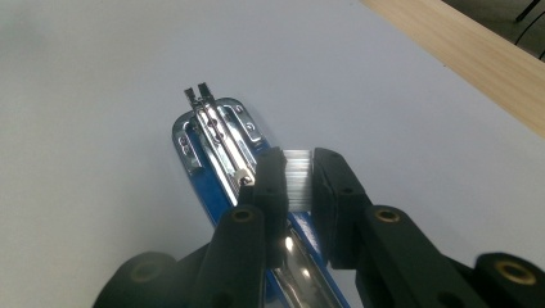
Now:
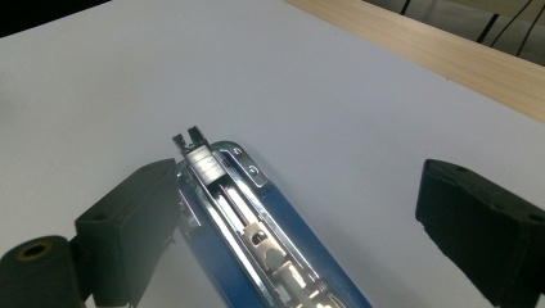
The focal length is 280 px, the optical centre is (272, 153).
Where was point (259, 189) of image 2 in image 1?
[252, 143]
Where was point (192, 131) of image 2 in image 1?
[201, 86]
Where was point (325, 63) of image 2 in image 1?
[334, 34]
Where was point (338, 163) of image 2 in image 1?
[325, 130]
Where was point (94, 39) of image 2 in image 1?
out of view
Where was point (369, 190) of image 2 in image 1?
[346, 157]
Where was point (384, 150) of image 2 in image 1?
[368, 124]
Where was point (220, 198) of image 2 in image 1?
[219, 146]
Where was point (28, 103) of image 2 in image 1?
[58, 38]
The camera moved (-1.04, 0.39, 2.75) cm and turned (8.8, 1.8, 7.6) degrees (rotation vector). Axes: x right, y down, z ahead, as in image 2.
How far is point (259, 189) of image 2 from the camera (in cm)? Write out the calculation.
In image 1: (252, 143)
Lens distortion: small
Corrected for the turn = (252, 143) rotated by (-8.8, -1.8, -7.6) degrees = (245, 189)
Shift in x = 245 - 259 = -14 px
Pixels from centre = 245 - 272 = -27 px
Depth = (focal length × move right - pixels from centre × move ahead) / shift = (280 × (-1.04) - (-27) × 2.75) / (-14) = (-291.2 - (-74.25)) / (-14) = -216.95 / (-14) = 15.5 cm
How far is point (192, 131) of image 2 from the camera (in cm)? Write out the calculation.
In image 1: (201, 86)
Lens distortion: small
Corrected for the turn = (201, 86) rotated by (-8.8, -1.8, -7.6) degrees = (188, 140)
Shift in y = 140 - 131 = 9 px, too small to triangulate
Estimated depth ≈ 15.2 cm
